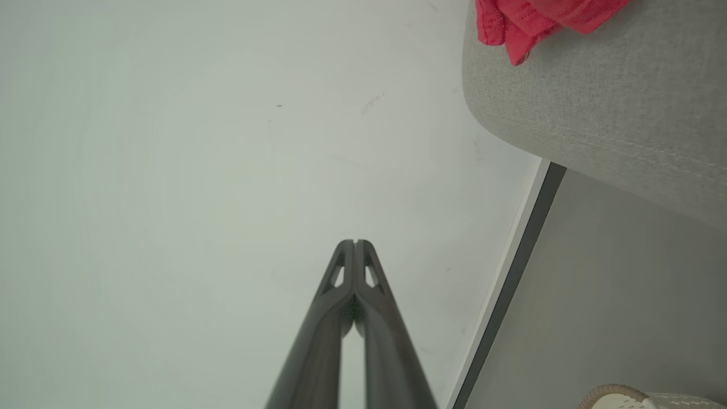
- How far into the scene is the seat at (606, 99), counting from the camera (m)? A rough figure will do. Answer in JSON.
- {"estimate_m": 0.18}
- What's the distance from my viewpoint to pixel (519, 282) (m)? A rough figure will do. Answer in JSON.
- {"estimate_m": 0.73}
- From where this photo was taken, how far away is pixel (454, 87) (m)? A rough figure will do. Answer in JSON.
- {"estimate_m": 0.55}
- Give me the depth of pixel (235, 56). (Unit: m) A rough figure will do. Answer in JSON.
- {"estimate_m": 0.50}
- Estimate depth: pixel (412, 321). (Unit: m) A rough figure will do. Answer in JSON.
- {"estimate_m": 0.74}
- Guess how far pixel (302, 288) is from the lens. (Unit: m) A rough figure will do. Answer in JSON.
- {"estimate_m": 0.68}
